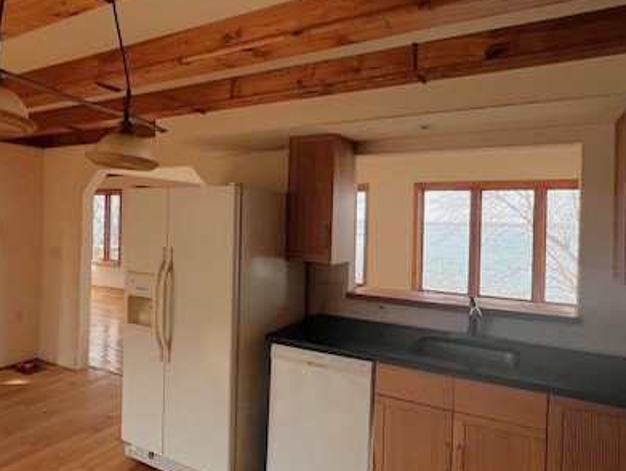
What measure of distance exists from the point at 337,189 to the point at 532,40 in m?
1.36

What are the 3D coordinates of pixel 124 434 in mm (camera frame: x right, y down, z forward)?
(-1254, 1324, 2952)

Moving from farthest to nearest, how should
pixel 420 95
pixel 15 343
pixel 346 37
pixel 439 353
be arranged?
pixel 15 343 > pixel 439 353 > pixel 420 95 > pixel 346 37

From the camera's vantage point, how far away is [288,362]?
2.51m

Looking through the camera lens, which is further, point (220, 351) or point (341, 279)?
point (341, 279)

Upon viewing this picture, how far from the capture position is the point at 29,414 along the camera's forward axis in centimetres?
351

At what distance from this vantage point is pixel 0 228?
4358mm

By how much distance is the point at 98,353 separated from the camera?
16.6 feet

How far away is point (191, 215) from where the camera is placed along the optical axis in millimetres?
2605

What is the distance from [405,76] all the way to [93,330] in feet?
18.6

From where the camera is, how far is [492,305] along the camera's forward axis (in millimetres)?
2608

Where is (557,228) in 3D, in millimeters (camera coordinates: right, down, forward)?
(3156, -101, 5373)

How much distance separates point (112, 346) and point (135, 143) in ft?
14.3

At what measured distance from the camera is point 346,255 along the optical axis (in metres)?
2.86

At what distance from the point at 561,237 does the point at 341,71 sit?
452cm

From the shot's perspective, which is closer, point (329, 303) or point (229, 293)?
point (229, 293)

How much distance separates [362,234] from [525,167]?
2.39 meters

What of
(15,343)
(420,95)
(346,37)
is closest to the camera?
(346,37)

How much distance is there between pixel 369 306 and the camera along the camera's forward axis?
115 inches

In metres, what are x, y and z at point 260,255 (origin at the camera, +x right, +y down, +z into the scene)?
(-0.32, 0.12, 2.64)

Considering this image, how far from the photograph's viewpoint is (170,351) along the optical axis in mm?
2719

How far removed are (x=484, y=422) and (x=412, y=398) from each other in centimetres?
35

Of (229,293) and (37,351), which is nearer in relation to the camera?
(229,293)
